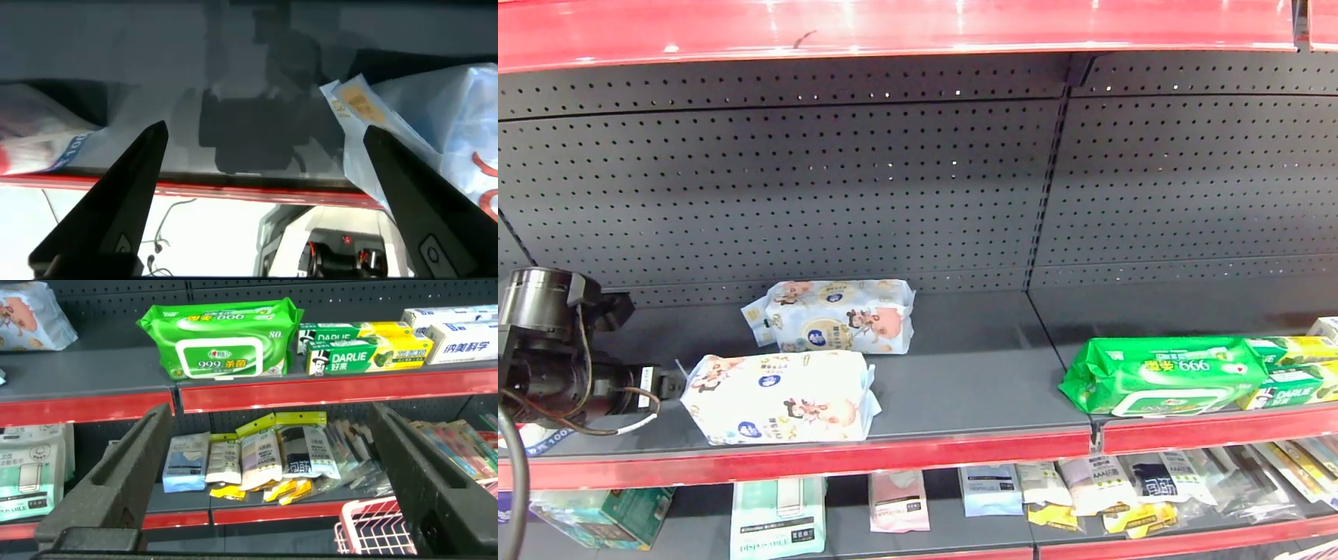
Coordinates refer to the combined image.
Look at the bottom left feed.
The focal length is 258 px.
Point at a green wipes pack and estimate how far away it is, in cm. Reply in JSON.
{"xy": [222, 338], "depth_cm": 33.1}
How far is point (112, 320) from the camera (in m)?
0.59
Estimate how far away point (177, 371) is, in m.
0.39
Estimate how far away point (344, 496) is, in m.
0.70
